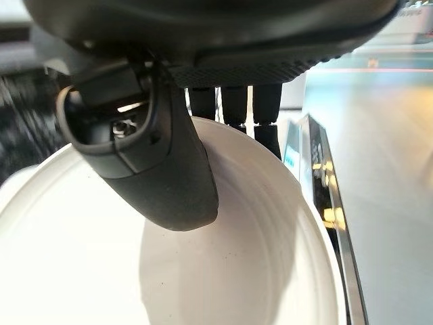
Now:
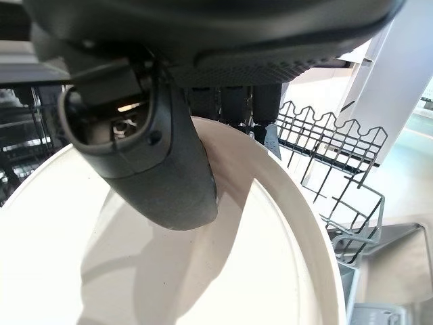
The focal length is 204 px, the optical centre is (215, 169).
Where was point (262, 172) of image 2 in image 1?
moved
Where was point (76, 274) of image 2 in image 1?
out of view
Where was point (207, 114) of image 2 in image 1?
moved
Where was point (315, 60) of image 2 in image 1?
on the gripper
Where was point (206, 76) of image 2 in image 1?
on the gripper
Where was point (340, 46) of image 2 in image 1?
on the gripper
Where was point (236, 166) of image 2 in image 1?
moved
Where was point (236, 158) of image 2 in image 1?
moved
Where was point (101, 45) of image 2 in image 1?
on the gripper
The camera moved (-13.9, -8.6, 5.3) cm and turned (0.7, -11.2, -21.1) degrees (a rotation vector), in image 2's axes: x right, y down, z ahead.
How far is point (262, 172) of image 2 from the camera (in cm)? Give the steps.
Same point in image 1: it moved, so can't triangulate
Estimated depth ≈ 10.9 cm
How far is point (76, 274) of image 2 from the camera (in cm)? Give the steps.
Same point in image 1: out of view, so can't triangulate
Estimated depth ≈ 12.8 cm
